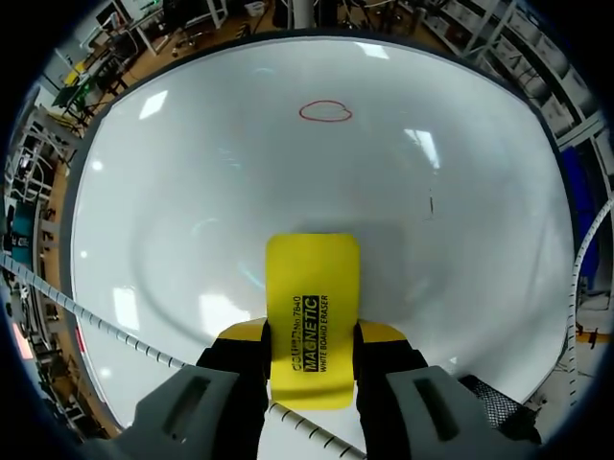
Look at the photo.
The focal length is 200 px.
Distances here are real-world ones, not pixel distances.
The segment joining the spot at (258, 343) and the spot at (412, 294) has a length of 4.1 inches.
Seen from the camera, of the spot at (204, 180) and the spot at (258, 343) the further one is the spot at (204, 180).
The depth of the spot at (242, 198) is 5.3 inches.
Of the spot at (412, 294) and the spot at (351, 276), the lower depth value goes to the spot at (351, 276).
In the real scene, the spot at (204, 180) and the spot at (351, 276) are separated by 5.0 inches, point to point.
